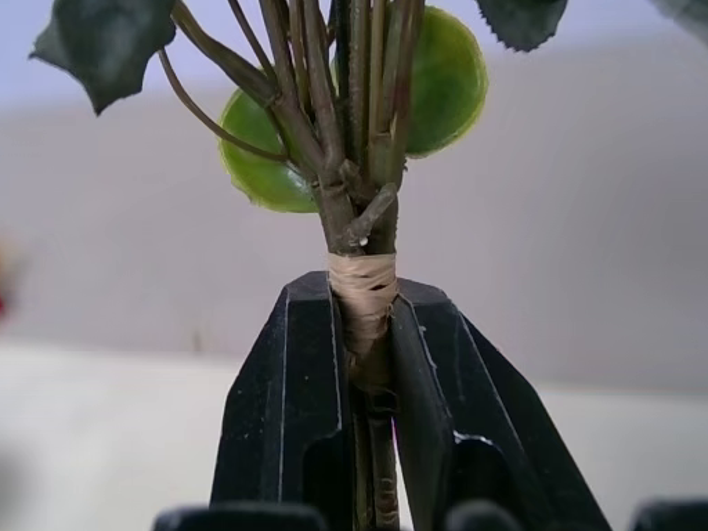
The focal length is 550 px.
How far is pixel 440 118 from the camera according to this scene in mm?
96

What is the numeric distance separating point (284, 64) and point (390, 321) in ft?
0.141

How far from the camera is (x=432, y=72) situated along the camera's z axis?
94 mm

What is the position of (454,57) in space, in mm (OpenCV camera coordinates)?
(17, -36, 95)

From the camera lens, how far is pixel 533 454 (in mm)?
64

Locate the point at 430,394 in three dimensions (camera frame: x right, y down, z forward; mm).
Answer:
(9, 15, 67)

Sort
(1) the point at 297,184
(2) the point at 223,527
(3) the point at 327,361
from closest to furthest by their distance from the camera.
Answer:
(2) the point at 223,527
(3) the point at 327,361
(1) the point at 297,184

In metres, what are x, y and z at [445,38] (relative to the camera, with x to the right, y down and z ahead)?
(0.016, -0.039, 0.094)

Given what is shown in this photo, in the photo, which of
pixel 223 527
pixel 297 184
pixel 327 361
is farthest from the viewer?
pixel 297 184

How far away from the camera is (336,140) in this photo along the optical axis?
82 millimetres

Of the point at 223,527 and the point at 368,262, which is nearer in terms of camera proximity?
the point at 223,527

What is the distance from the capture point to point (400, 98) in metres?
0.082

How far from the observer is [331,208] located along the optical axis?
0.277 feet

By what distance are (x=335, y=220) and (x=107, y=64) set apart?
0.134ft

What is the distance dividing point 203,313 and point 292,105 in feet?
0.982

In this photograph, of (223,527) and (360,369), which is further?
(360,369)

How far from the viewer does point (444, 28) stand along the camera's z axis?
0.307 feet

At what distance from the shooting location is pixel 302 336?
0.074m

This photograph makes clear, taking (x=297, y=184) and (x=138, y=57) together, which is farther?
(x=297, y=184)

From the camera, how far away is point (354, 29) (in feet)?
0.259

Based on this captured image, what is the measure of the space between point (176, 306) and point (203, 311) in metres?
0.024

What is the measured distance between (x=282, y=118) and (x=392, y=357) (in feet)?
0.135

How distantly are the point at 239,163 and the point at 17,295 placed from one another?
39.6 centimetres
